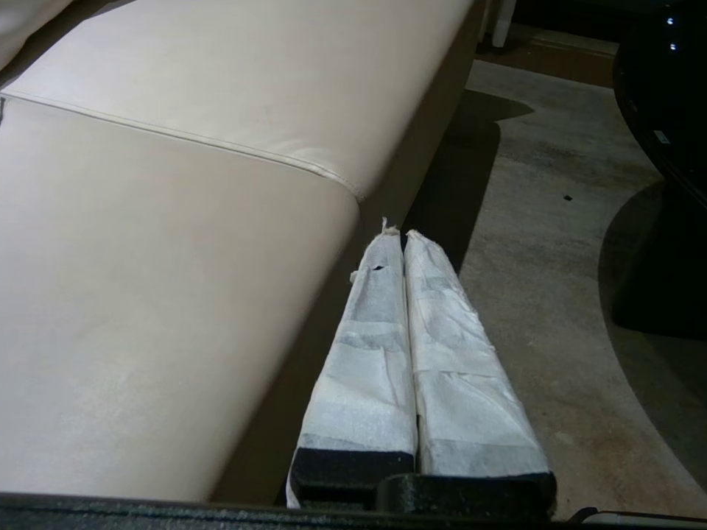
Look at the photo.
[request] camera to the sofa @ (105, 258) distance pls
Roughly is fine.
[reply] 389 mm
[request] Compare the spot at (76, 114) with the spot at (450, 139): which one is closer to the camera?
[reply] the spot at (76, 114)
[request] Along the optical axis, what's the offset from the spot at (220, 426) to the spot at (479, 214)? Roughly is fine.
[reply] 779 mm
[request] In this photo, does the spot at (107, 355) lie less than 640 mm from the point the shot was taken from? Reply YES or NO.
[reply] YES
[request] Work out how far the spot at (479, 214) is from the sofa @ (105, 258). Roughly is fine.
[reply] 857 mm
